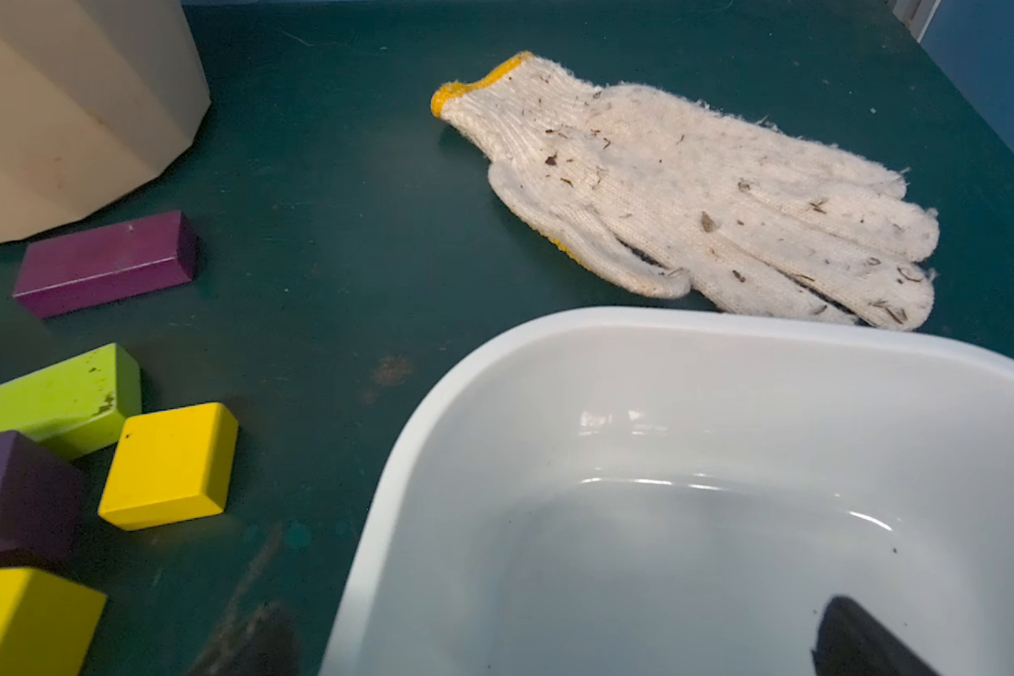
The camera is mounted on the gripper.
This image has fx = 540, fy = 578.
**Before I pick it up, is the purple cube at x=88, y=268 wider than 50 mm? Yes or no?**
No

